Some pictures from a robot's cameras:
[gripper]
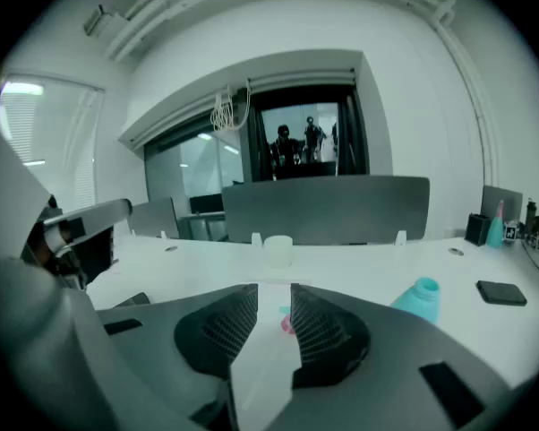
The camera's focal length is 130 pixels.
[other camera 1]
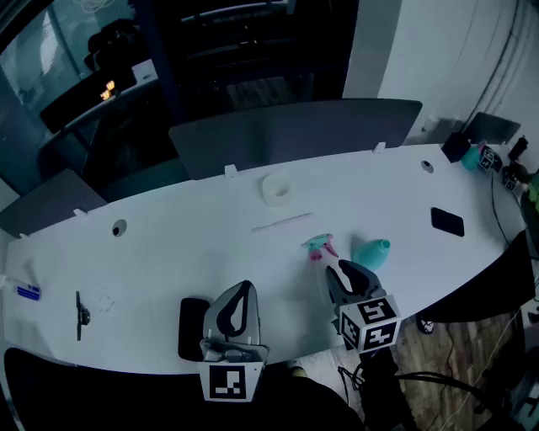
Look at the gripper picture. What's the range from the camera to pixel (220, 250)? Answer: 52.3 centimetres
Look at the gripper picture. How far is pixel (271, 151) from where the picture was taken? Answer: 109.1 centimetres
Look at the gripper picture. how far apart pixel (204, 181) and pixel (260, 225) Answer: 109.2 centimetres
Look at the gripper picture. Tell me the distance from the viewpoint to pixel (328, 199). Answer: 42.3 centimetres
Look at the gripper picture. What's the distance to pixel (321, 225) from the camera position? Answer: 44.8 centimetres
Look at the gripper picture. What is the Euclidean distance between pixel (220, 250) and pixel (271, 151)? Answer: 91.5 centimetres
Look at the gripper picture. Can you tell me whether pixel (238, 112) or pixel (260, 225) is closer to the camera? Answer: pixel (260, 225)
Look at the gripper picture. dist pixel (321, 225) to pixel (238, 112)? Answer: 91.1 centimetres
